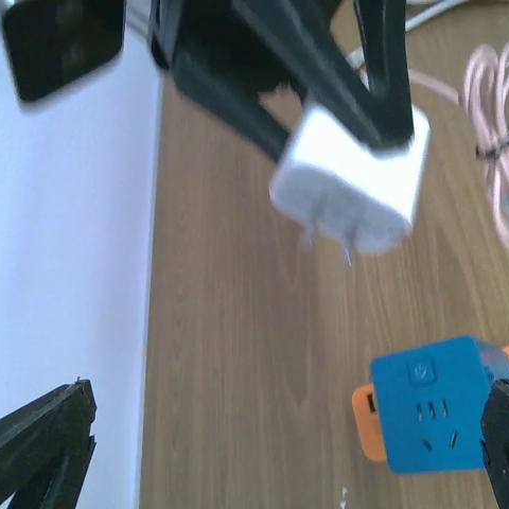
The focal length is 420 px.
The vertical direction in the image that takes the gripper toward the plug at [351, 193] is up.
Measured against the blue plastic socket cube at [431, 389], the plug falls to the left in the image.
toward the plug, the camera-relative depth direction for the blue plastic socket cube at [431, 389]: closer
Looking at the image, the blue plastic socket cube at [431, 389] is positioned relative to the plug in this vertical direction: down.
